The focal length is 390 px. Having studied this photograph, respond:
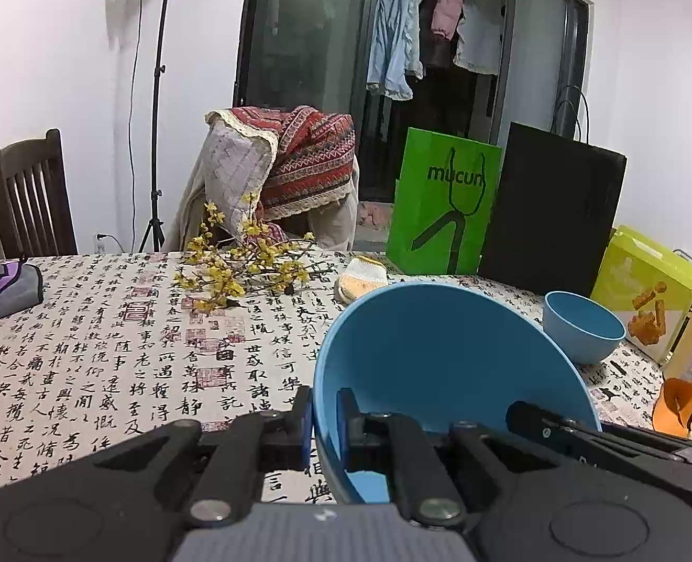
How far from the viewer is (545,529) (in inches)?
1.88

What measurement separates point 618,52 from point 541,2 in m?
0.801

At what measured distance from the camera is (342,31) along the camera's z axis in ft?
6.004

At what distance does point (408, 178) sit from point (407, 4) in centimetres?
232.4

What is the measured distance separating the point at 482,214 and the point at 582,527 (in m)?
0.748

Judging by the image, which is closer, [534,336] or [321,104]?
[534,336]

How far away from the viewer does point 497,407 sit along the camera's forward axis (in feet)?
0.707

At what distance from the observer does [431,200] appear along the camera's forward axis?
0.693 meters

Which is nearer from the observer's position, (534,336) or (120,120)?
(534,336)

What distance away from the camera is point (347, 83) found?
6.463ft

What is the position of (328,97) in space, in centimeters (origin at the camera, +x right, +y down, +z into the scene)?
(-8.8, -101.3, 198.4)

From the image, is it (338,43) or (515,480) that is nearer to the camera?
(515,480)

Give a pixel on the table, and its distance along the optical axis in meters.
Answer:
[120,348], 0.421 meters

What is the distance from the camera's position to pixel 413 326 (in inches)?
8.52

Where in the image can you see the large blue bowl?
(445,364)

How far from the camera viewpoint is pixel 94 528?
43 millimetres

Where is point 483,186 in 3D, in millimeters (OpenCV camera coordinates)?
(265, -183, 708)

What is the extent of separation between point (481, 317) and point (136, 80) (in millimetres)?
1813

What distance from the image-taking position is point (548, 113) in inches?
93.88
